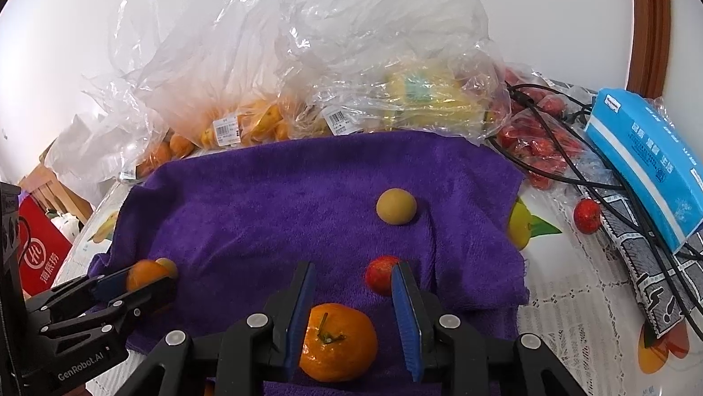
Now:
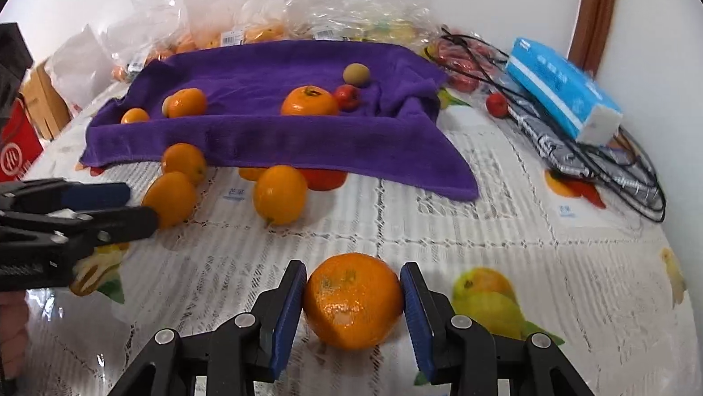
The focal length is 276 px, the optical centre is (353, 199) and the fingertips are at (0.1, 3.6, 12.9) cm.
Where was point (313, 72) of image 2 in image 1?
[333, 190]
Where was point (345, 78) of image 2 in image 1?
[379, 213]
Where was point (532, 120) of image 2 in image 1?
[631, 242]
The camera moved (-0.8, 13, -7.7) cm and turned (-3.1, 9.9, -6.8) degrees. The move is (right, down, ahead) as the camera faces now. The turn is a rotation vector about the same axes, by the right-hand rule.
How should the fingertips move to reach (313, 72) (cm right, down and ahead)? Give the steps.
Same point in image 1: (333, 190)
Lens distortion: too large to triangulate
Estimated depth ≈ 31.1 cm
Right of the camera ≈ -4.9 cm
Down from the camera ≈ -15.5 cm
Offset = (right, down, depth) - fingertips = (-4.9, -15.5, 31.1) - (0.1, 3.6, 12.9) = (-5.0, -19.1, 18.2) cm
Would closing now pinch that exact spot? no
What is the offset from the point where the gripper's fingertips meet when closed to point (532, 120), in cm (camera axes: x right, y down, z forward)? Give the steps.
Same point in image 1: (631, 242)
Lens distortion: too large to triangulate
Estimated depth ≈ 23.7 cm
Right of the camera ≈ 18.9 cm
Down from the camera ≈ -8.3 cm
Offset = (right, down, depth) - fingertips = (18.9, -8.3, 23.7) - (0.1, 3.6, 12.9) = (18.8, -11.9, 10.8) cm
Would closing now pinch that exact spot? no
